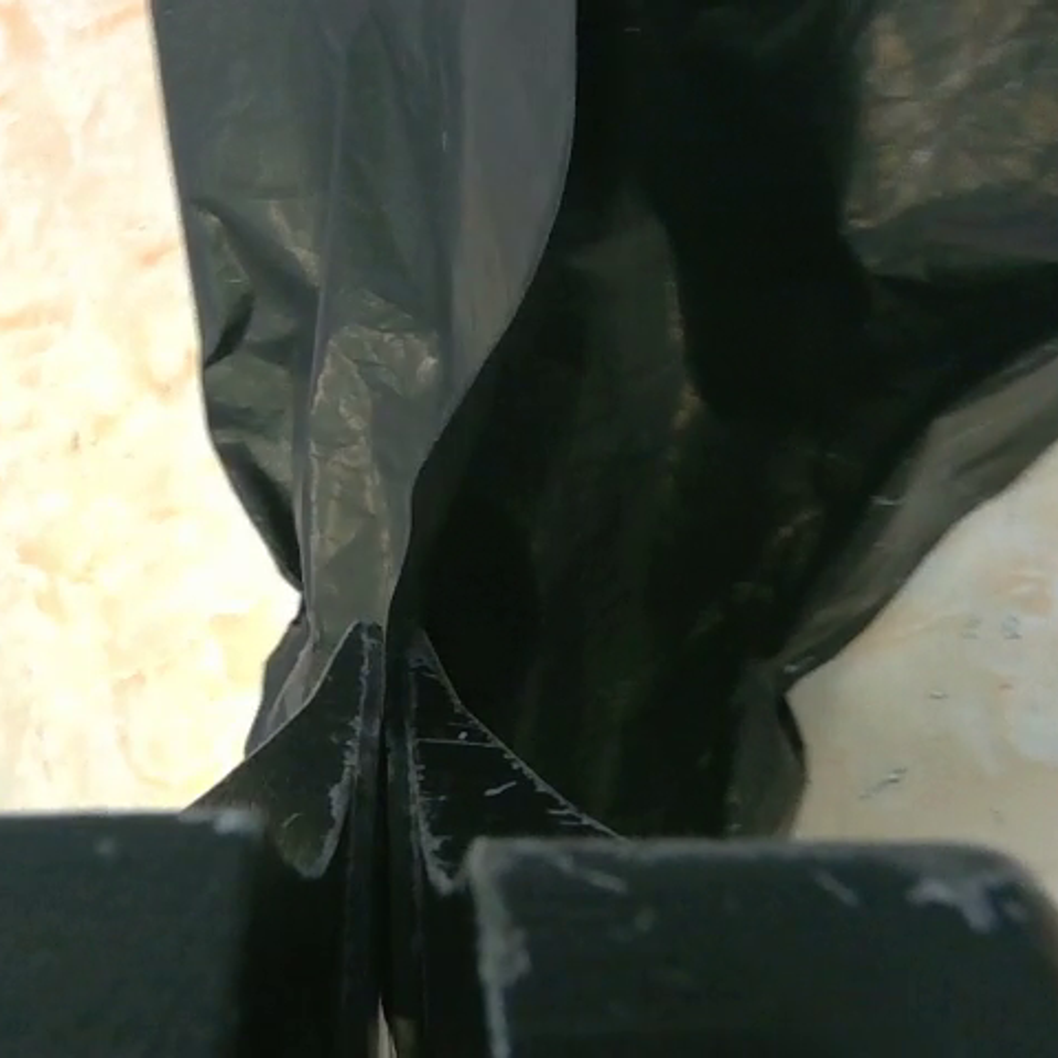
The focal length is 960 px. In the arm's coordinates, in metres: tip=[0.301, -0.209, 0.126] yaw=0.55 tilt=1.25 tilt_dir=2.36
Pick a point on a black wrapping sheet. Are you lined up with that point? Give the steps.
Black wrapping sheet: at (679, 276)
Going straight down, the gripper lands at: (583, 700)
Error right in the picture ≈ 0.035 m
Error up in the picture ≈ 0.083 m
Picture right, in the arm's axes = (cos(yaw), sin(yaw)) = (cos(0.55), sin(0.55)) = (0.853, 0.523)
Picture up, in the arm's axes = (-sin(yaw), cos(yaw)) = (-0.523, 0.853)
Move = error right × picture right + error up × picture up = 0.035 × (0.853, 0.523) + 0.083 × (-0.523, 0.853) = (-0.014, 0.089) m
Target = tip + move = (0.301, -0.209) + (-0.014, 0.089) = (0.287, -0.120) m
Distance to move = √((-0.014)² + 0.089²) = 0.090 m
Lined up (within 0.02 m)? 0.090 ≥ 0.02, so no
